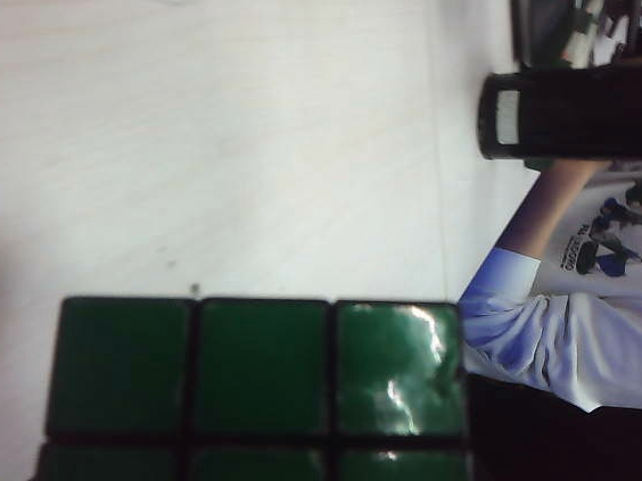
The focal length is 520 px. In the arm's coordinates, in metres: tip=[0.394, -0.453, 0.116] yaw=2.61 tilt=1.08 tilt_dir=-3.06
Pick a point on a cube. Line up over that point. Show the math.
Cube: at (400, 384)
Where the gripper would land: (50, 353)
Error right in the image ~ -0.005 m (measured parallel to the ground, though from here the point appears right of the landing spot)
Error up in the image ~ 0.012 m (measured parallel to the ground, though from here the point appears below the landing spot)
Image right, in the arm's axes = (cos(yaw), sin(yaw)) = (cos(2.61), sin(2.61)) = (-0.862, 0.507)
Image up, in the arm's axes = (-sin(yaw), cos(yaw)) = (-0.507, -0.862)
Move = error right * image right + error up * image up = -0.005 * (-0.862, 0.507) + 0.012 * (-0.507, -0.862) = (-0.002, -0.013) m
Target = tip + move = (0.394, -0.453) + (-0.002, -0.013) = (0.392, -0.466) m
Length of the move = sqrt((-0.002)**2 + (-0.013)**2) = 0.013 m
Lined up already (within 0.02 m)? 0.013 < 0.02, so yes
